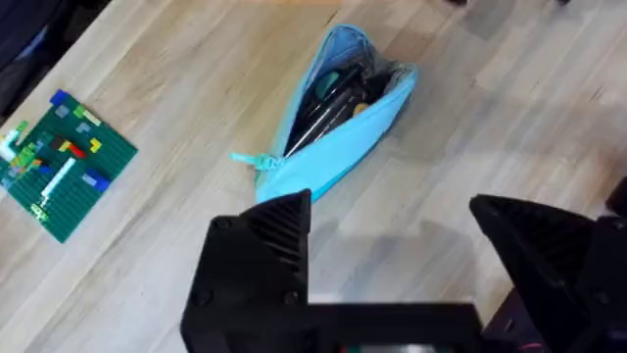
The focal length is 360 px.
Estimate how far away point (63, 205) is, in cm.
49.5
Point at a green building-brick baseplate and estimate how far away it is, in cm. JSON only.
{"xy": [69, 124], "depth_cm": 51.9}
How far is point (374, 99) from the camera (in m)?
0.438
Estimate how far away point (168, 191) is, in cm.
48.1
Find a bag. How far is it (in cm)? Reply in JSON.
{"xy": [314, 167], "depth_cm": 39.2}
